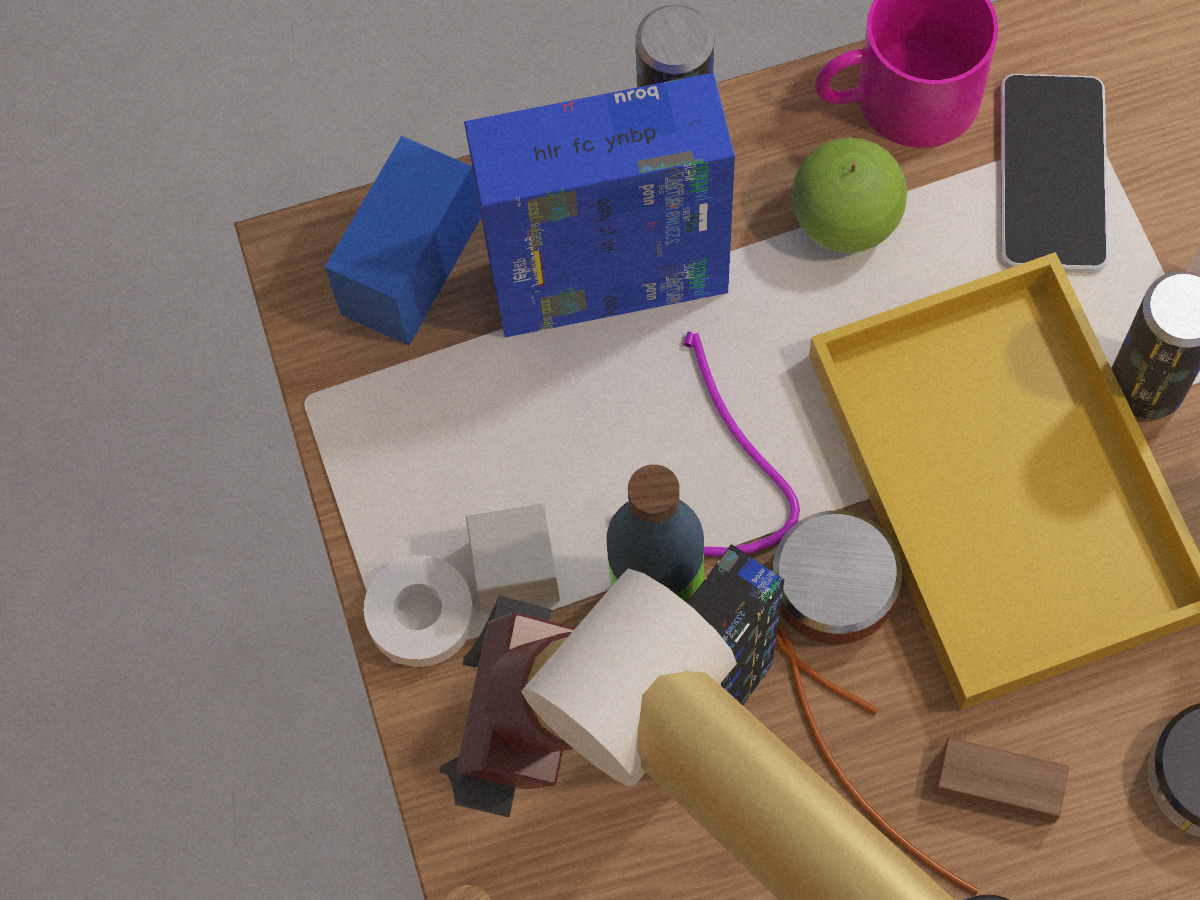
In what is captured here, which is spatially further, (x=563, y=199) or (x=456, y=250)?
(x=456, y=250)

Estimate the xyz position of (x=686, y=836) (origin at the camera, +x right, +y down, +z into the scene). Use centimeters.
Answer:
(5.6, 25.0, 149.8)

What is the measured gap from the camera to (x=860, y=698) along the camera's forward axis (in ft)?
4.996

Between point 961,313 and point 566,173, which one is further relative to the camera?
point 961,313

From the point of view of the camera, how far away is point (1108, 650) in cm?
151.0

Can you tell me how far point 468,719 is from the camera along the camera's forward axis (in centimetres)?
129.3

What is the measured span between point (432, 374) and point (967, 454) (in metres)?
0.373

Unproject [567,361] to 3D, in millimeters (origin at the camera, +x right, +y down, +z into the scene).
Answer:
(-23, -62, 1614)

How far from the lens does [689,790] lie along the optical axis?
3.585ft

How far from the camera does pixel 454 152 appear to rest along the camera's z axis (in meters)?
2.642

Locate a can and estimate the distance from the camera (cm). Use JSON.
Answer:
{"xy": [1162, 347], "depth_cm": 147.4}

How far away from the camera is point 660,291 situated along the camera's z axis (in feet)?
5.254

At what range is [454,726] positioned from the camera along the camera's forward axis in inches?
60.15

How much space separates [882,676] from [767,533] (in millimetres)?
124

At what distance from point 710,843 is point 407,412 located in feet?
1.192

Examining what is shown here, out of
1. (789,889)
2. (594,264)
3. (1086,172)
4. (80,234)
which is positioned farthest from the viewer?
(80,234)

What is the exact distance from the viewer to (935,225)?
164.1 centimetres

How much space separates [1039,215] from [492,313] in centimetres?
39.1
